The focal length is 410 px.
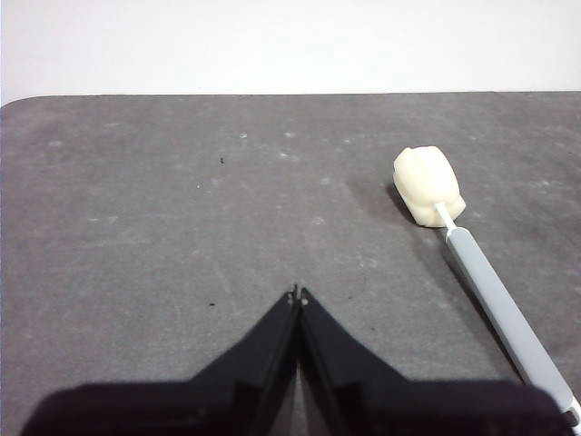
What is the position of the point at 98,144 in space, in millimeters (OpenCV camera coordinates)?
(-247, -92, 516)

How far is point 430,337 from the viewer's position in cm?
27.4

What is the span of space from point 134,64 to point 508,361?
662 mm

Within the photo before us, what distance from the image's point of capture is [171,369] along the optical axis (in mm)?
245

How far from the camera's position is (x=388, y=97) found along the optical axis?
2.391ft

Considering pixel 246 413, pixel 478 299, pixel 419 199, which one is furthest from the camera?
pixel 419 199

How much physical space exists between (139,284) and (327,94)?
1.755 ft

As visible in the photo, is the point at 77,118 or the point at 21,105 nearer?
the point at 77,118

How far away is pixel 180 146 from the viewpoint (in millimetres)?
522

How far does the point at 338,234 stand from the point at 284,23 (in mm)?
444

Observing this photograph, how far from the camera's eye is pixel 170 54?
668mm

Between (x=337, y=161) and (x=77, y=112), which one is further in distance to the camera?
(x=77, y=112)

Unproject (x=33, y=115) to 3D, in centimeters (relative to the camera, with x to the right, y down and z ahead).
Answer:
(-38.3, -14.9, 60.0)

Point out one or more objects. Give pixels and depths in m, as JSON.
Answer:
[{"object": "table", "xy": [181, 219], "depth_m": 0.380}, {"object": "cup brush", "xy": [472, 263], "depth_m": 0.307}]

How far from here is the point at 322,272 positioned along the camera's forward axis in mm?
325

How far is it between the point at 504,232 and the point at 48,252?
1.289ft

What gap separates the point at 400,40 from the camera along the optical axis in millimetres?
698

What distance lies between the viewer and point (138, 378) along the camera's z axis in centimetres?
23.9
